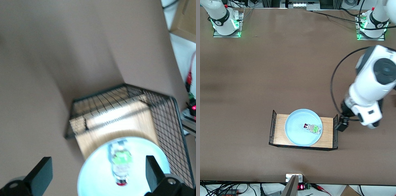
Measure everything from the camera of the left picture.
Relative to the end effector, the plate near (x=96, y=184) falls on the left.
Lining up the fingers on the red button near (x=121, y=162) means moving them 3.0 centimeters to the right and 6.3 centimeters down.
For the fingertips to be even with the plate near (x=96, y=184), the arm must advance 13.5 centimeters.
